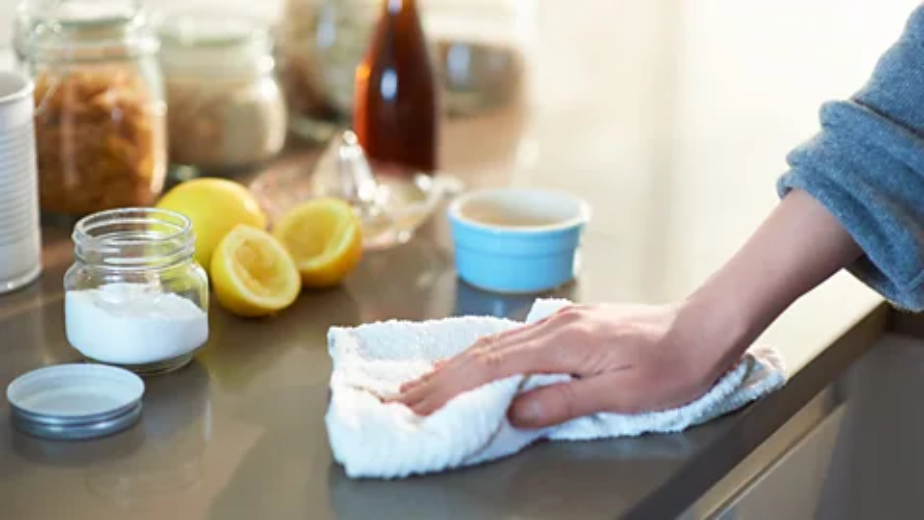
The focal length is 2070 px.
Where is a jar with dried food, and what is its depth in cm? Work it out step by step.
Position in the image: (220, 93)
Endpoints: (205, 14), (237, 168)
Apparent span = √((237 - 205)² + (168 - 14)²) = 157 px
Physical span ≈ 11.4 cm
Distance = focal length · physical span / apparent span = 2070 · 11.4 / 157 = 150.3 cm
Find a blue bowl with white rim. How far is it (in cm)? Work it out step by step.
Position in the image: (516, 237)
Endpoints: (453, 241), (582, 235)
Apparent span = √((582 - 453)² + (241 - 235)²) = 129 px
Physical span ≈ 8.2 cm
Distance = focal length · physical span / apparent span = 2070 · 8.2 / 129 = 131.6 cm
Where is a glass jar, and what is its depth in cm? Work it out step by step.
Position in the image: (135, 291)
Endpoints: (124, 208), (149, 374)
Apparent span = √((149 - 124)² + (374 - 208)²) = 168 px
Physical span ≈ 9.5 cm
Distance = focal length · physical span / apparent span = 2070 · 9.5 / 168 = 117.1 cm
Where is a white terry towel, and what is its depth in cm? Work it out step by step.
Position in the image: (484, 405)
Endpoints: (330, 405), (784, 382)
Apparent span = √((784 - 330)² + (405 - 382)²) = 455 px
Physical span ≈ 23.4 cm
Distance = focal length · physical span / apparent span = 2070 · 23.4 / 455 = 106.5 cm
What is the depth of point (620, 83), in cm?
194.3
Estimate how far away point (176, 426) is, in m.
1.107
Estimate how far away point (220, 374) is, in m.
1.173
